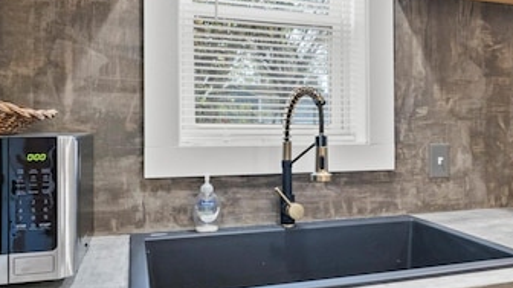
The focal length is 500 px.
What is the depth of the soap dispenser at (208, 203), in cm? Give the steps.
Endpoints: (207, 175), (207, 232)
Actual size ≈ 17.4 cm
Apparent size = 232 - 175 = 57 px
Depth = focal length × actual size / apparent size = 500 × 17.4 / 57 = 152.6 cm
